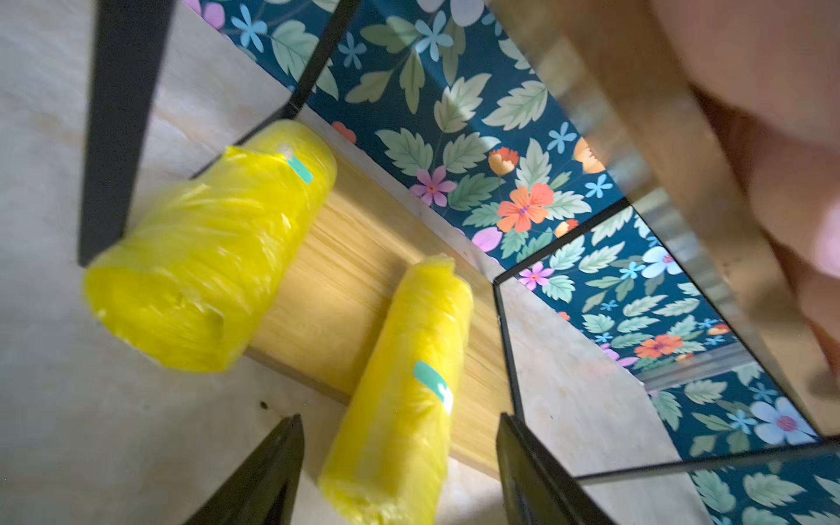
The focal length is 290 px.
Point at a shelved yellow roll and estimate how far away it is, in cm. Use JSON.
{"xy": [182, 287], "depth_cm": 8.9}
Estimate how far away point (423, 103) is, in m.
0.34
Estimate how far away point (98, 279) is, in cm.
9.0
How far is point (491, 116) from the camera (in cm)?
34.8
